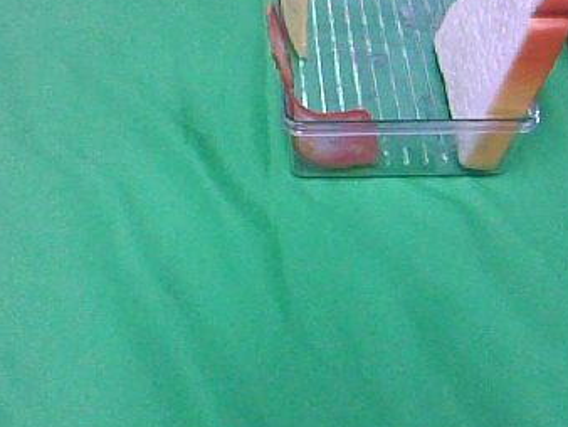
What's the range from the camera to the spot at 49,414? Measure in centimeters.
37.1 centimeters
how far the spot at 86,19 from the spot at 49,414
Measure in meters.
0.267 meters
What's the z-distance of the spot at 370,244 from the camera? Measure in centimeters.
43.3 centimeters
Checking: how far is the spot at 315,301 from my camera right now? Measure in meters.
0.411 meters
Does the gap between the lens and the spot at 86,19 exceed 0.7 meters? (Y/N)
N
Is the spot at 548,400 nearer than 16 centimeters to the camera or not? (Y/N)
N
